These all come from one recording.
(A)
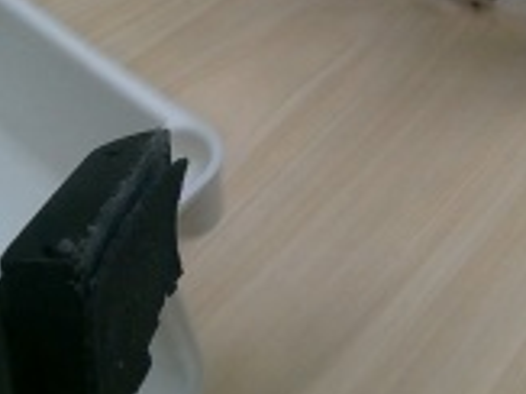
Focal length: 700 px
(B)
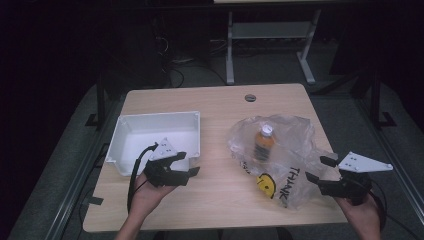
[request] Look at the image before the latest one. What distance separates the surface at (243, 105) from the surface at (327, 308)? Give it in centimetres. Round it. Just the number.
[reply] 9
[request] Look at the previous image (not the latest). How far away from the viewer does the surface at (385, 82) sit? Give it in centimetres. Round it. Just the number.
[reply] 28
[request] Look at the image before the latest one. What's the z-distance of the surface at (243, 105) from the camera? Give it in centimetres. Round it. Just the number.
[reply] 28
